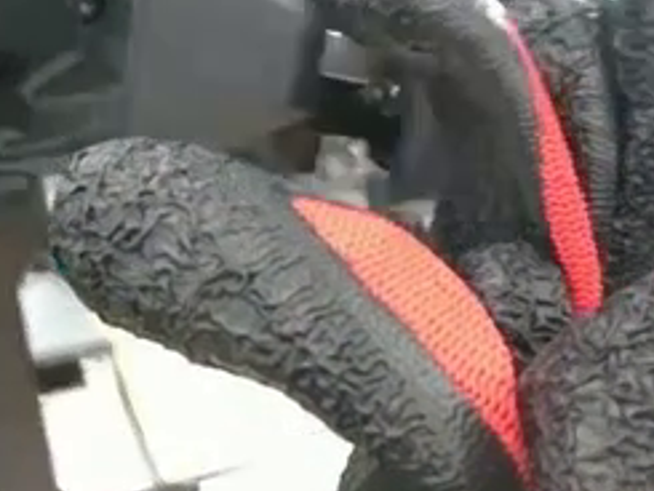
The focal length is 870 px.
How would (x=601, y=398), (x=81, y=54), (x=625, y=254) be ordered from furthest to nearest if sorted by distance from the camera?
(x=81, y=54), (x=625, y=254), (x=601, y=398)

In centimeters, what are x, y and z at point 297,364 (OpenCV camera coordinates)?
(-0.2, 1.1, 7.7)

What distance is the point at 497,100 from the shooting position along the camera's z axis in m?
0.108

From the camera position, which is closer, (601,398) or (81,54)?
(601,398)

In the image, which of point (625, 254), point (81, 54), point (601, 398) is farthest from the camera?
point (81, 54)

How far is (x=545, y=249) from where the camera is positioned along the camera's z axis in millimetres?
111

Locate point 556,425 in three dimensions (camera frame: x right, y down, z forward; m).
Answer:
(0.021, 0.016, 0.075)

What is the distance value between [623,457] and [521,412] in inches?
0.54

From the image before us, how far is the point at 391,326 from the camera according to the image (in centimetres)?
8.0

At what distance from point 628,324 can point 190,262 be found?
0.128 ft

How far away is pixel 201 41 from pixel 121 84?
15mm

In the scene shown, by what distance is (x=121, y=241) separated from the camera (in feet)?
0.250

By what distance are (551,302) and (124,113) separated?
7.3 cm

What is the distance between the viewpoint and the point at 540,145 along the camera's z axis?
10.9cm

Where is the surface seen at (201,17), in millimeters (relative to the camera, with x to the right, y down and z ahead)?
(-18, -34, 133)

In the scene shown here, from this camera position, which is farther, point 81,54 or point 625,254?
point 81,54

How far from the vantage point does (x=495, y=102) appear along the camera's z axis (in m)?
0.108

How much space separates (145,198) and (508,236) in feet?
0.176

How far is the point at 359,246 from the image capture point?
0.273ft

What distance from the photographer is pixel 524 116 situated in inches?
4.26

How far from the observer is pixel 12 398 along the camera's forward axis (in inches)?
22.41

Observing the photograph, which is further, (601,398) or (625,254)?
(625,254)
